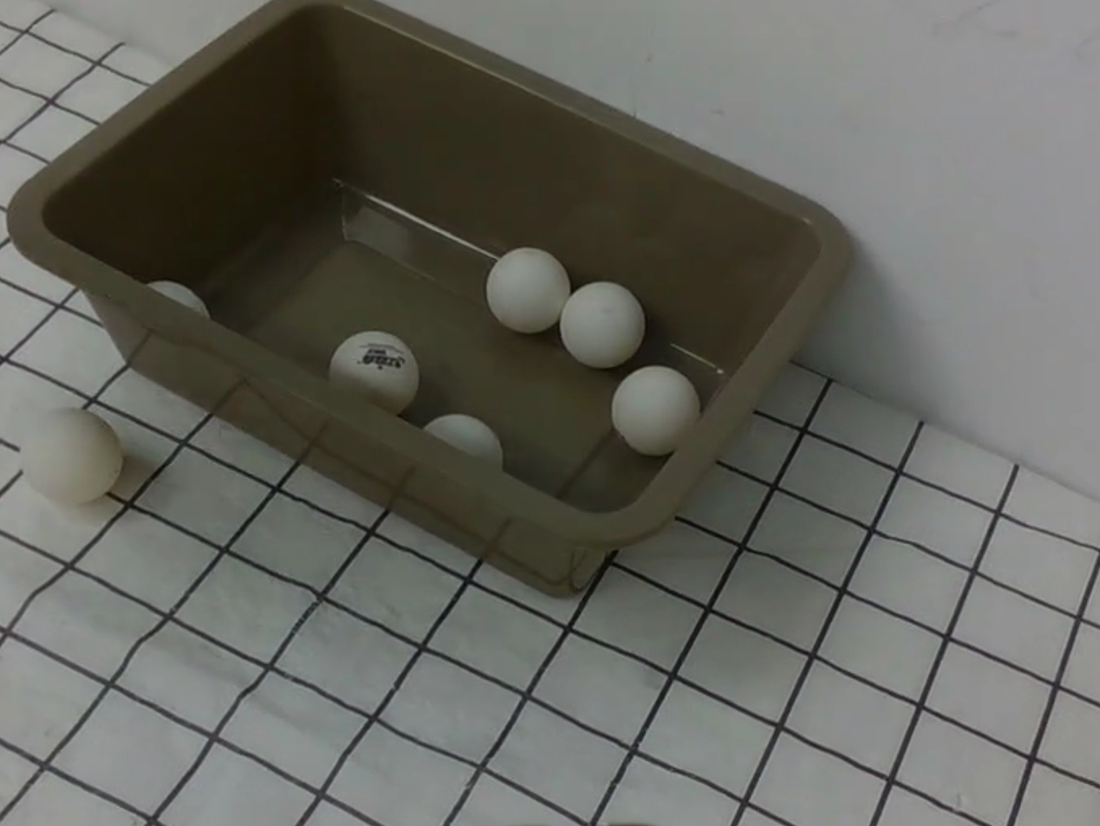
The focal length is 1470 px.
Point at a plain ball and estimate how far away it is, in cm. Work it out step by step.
Position in the image: (524, 284)
Opposite edges: (528, 249), (528, 333)
Apparent size = 333 - 249 = 84 px
Actual size ≈ 4.0 cm
Distance = focal length × actual size / apparent size = 1470 × 4.0 / 84 = 70.0 cm
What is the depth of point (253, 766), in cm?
56.7
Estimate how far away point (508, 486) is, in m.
0.553
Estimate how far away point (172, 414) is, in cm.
67.7
